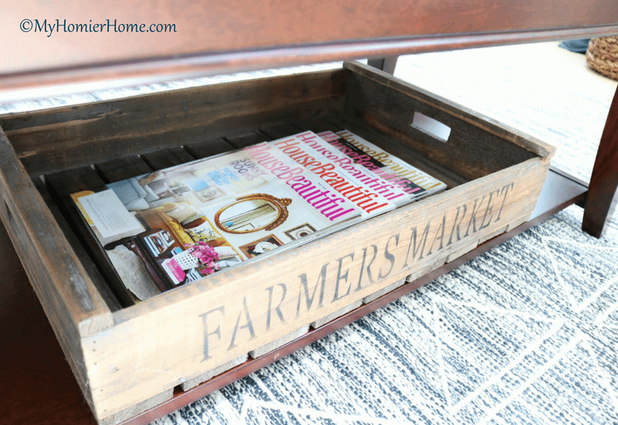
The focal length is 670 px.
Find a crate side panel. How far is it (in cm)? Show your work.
Pixel: (462, 123)
Edges: (348, 90), (547, 155)
Size in pixels = √((547 - 348)² + (155 - 90)²) = 209 px
Real size ≈ 32.0 cm
Depth = focal length × real size / size in pixels = 670 × 32.0 / 209 = 102.6 cm
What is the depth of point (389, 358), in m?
0.820
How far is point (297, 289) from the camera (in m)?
0.710
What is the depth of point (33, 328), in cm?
73.1
